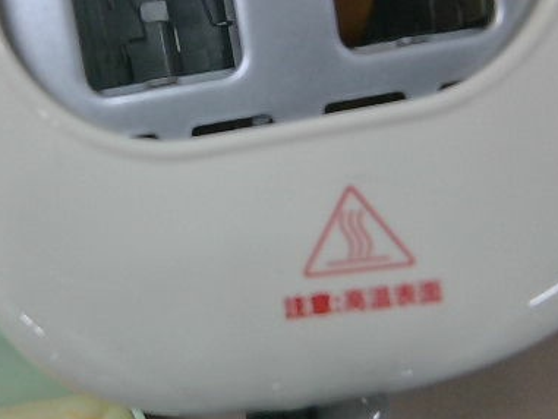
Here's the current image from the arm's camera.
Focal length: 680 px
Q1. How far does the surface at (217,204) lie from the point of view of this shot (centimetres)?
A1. 11 centimeters

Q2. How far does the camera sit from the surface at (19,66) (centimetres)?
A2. 11 centimeters

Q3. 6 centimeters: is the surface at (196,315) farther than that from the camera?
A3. Yep

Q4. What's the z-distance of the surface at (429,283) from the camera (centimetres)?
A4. 11 centimeters

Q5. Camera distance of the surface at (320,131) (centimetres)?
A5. 10 centimeters

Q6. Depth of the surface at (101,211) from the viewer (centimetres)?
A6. 11 centimeters

